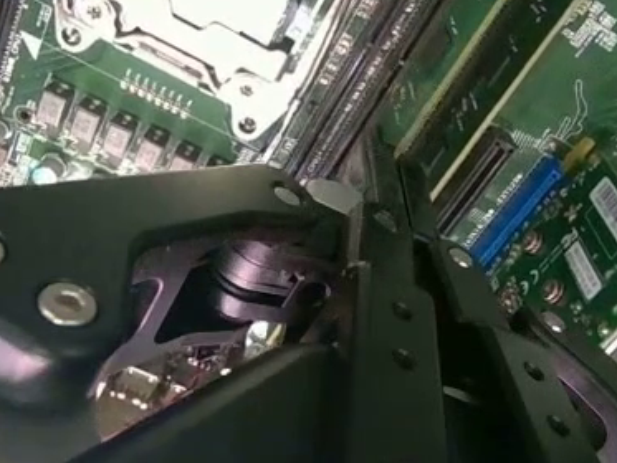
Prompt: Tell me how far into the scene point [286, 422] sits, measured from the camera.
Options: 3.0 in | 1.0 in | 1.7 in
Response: 3.0 in

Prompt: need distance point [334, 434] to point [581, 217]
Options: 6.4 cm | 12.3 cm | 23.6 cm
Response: 12.3 cm

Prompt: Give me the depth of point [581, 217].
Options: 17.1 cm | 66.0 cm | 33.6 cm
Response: 17.1 cm

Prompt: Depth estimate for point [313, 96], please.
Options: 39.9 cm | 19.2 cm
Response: 19.2 cm

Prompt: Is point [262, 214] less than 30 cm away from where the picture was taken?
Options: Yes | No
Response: Yes

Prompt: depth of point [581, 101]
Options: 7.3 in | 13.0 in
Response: 7.3 in

